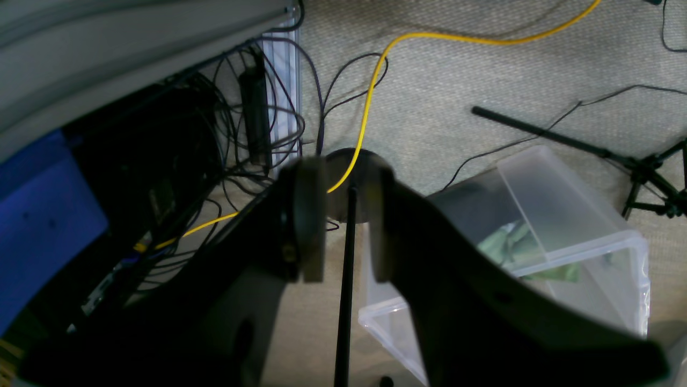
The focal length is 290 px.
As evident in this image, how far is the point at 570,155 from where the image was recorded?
65.9 cm

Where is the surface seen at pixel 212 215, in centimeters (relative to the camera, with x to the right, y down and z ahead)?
(-36.0, 6.0, 80.2)

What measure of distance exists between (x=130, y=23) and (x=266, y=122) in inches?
18.74

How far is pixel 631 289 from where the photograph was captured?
522 mm

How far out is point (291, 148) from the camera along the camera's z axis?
2.192 feet

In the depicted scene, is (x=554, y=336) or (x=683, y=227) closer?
(x=554, y=336)

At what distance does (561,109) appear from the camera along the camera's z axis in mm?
603

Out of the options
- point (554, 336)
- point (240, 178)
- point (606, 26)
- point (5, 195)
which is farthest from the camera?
point (240, 178)

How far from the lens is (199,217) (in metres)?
0.81

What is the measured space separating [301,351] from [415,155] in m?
1.01

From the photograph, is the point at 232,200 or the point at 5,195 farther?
the point at 232,200

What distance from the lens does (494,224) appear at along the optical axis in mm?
595

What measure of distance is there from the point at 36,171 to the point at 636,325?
840 mm

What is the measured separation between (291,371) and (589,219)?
1.35 meters

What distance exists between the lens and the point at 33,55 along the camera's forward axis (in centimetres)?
11.3

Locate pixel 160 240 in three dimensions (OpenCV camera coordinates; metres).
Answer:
(-0.335, 0.085, 0.534)

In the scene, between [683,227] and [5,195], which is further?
[683,227]

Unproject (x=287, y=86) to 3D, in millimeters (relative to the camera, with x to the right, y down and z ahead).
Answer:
(-114, -217, 597)

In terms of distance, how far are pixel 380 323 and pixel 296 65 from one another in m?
0.56

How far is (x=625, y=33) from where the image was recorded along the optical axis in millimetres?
518

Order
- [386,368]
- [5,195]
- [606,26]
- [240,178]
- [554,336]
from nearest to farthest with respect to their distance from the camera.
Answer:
1. [554,336]
2. [5,195]
3. [606,26]
4. [240,178]
5. [386,368]

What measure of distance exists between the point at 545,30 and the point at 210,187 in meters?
0.75

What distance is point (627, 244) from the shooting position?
0.42 meters
